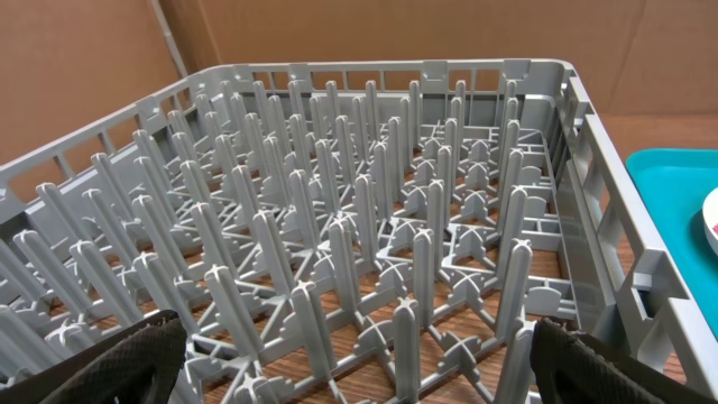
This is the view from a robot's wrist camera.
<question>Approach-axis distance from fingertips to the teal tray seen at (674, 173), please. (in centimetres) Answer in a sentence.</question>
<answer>The along-axis distance from the fingertips to the teal tray seen at (674, 173) works out to 28.5 centimetres.</answer>
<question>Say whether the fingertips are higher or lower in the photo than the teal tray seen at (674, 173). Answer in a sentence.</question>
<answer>In the photo, the fingertips appear lower than the teal tray seen at (674, 173).</answer>
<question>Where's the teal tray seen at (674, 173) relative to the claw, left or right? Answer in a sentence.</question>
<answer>Relative to my fingers, the teal tray seen at (674, 173) is on my right.</answer>
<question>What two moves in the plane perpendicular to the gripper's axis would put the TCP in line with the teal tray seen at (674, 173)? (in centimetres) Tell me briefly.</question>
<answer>Move 33.1 centimetres right and 6.7 centimetres down.</answer>
